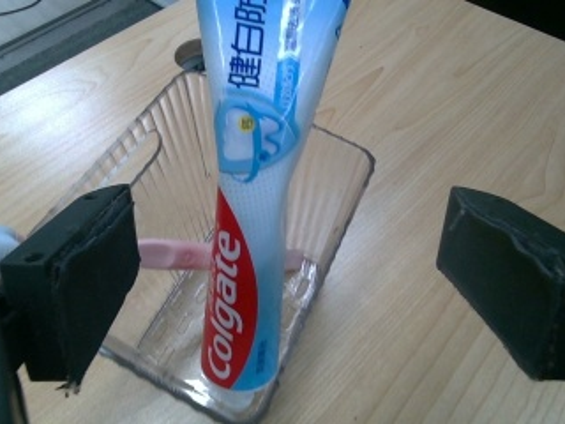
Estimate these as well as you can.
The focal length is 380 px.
Between the blue-white-red Colgate toothpaste tube at pixel (253, 177) and the pink toothbrush at pixel (172, 255), the nearer to the camera turns out to be the blue-white-red Colgate toothpaste tube.
Between point (233, 370) and point (325, 22), the nearer to the camera turns out to be point (325, 22).
Between point (135, 75) and point (138, 405), the nearer to the camera turns out to be point (138, 405).
Between point (380, 152) and point (209, 391), the nearer to the camera turns out to be point (209, 391).
Relative to the camera, point (124, 82) sits at a depth of 0.326 meters.
Measured in 3D, the distance from the blue-white-red Colgate toothpaste tube at pixel (253, 177) to the pink toothbrush at pixel (172, 255) is 0.051 meters.
Measured in 3D, the distance from point (124, 82) to point (325, 22) is 0.258 meters.
